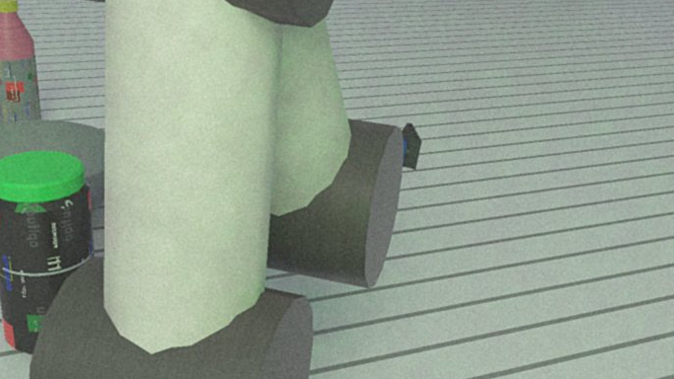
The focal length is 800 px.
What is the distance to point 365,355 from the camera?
0.66 meters

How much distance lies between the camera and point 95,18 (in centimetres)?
168.9

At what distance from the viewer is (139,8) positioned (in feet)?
1.12

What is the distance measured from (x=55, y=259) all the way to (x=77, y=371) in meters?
0.22

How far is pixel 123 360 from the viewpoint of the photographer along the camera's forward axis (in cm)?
38.7

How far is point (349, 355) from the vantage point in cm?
65.6

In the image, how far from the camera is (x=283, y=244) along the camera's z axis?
1.643 feet

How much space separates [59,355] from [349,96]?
948 millimetres

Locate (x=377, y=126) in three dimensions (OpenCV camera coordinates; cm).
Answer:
(2.6, -4.0, 51.4)

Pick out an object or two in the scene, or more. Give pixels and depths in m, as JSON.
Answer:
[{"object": "bottle", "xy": [12, 65], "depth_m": 1.008}, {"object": "jar", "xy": [37, 235], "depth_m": 0.578}]

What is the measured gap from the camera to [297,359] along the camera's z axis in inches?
17.35

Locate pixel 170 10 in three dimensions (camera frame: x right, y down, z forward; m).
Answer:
(-0.070, -0.076, 0.337)

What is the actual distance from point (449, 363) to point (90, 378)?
13.61 inches

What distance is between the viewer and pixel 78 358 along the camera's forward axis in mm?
392
